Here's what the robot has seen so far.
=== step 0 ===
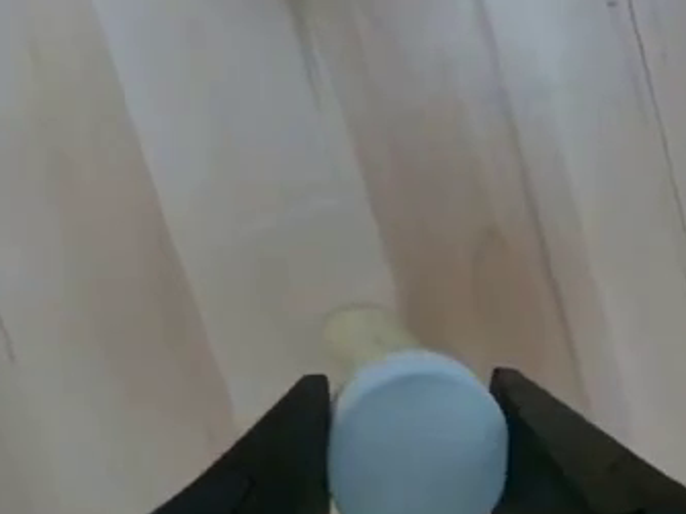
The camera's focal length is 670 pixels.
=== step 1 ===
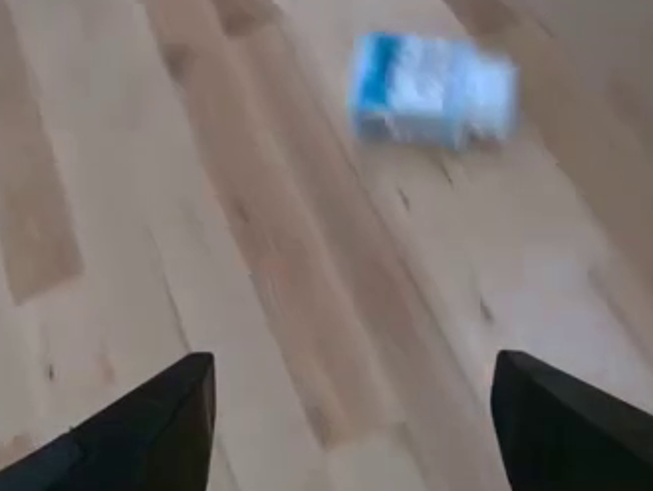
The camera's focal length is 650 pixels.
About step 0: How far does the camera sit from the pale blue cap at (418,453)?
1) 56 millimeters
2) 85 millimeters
2) 85 millimeters
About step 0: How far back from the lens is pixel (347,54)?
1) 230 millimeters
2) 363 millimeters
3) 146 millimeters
3) 146 millimeters
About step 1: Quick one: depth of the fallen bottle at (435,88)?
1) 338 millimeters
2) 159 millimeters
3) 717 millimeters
1) 338 millimeters
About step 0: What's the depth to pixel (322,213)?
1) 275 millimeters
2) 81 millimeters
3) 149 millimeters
3) 149 millimeters
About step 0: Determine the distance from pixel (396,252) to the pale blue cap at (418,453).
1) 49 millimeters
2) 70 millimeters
2) 70 millimeters
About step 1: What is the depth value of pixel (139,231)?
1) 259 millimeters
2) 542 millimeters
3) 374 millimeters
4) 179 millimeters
3) 374 millimeters
